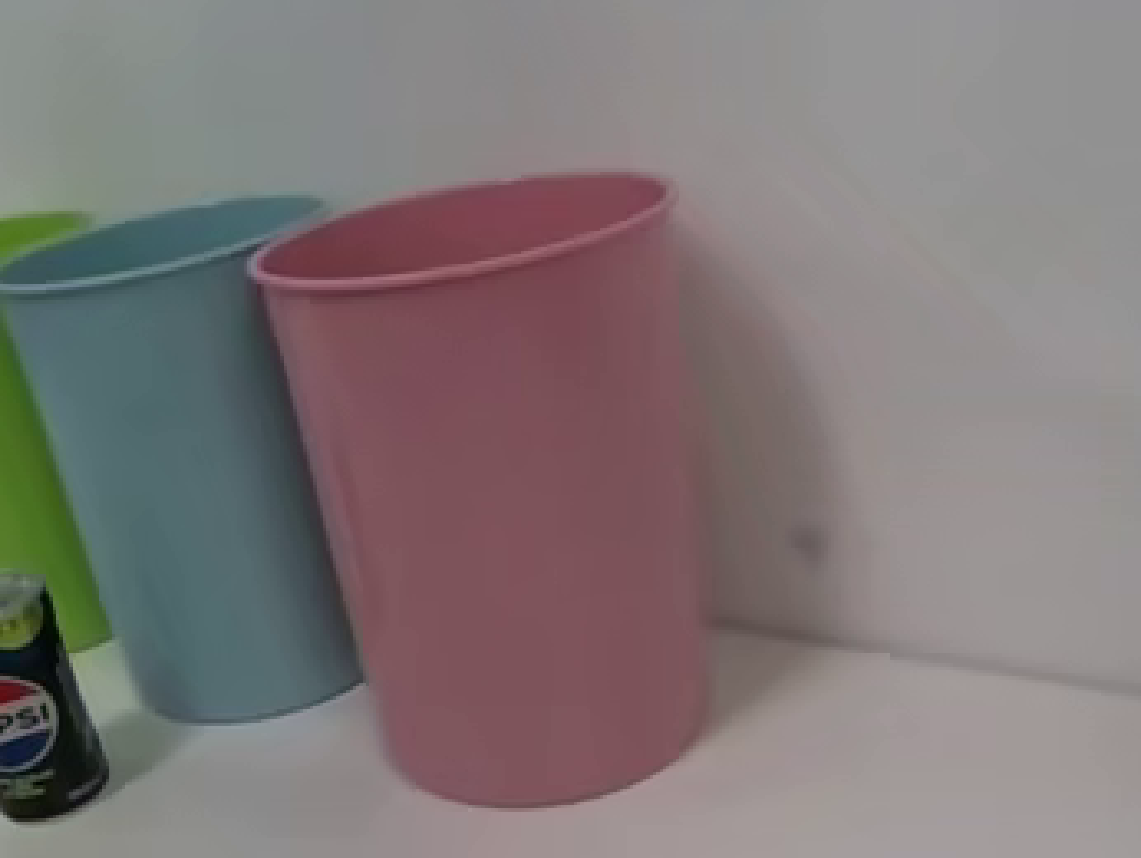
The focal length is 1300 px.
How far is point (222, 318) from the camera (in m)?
0.544
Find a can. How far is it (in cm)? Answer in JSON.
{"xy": [4, 655], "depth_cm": 54.6}
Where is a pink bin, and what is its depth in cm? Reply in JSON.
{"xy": [499, 440], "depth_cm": 45.2}
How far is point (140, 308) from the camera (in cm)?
53.5
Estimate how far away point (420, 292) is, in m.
0.428
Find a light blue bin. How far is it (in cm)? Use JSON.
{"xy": [166, 404], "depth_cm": 55.6}
